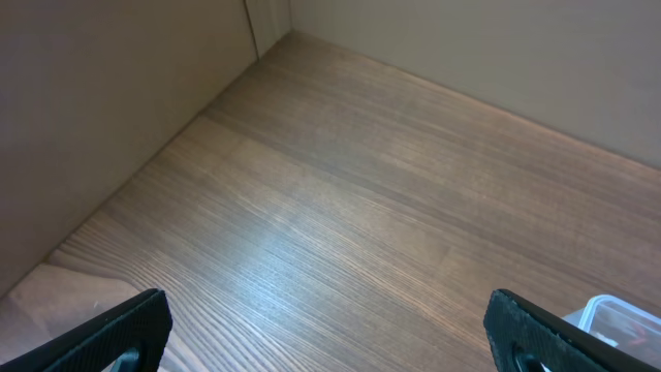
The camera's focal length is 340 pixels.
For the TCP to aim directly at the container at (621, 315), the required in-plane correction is 29 centimetres right and 19 centimetres down.
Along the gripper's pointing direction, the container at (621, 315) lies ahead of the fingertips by 17 centimetres.
